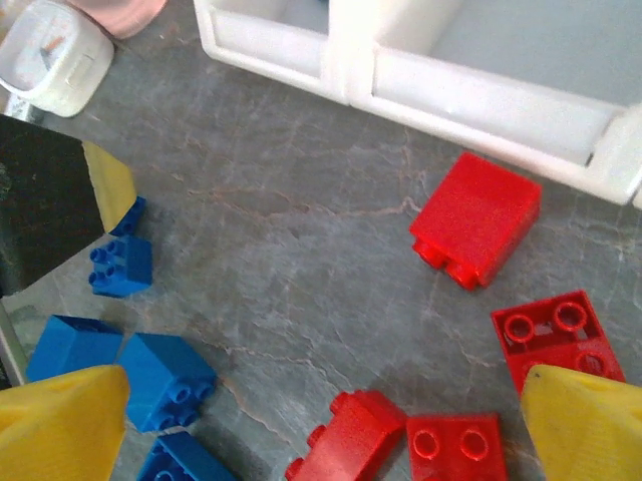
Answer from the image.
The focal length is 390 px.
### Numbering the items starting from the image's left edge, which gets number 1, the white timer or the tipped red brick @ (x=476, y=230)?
The white timer

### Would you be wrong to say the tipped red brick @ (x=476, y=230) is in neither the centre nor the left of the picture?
No

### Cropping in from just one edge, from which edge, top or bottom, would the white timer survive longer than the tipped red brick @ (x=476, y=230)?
Bottom

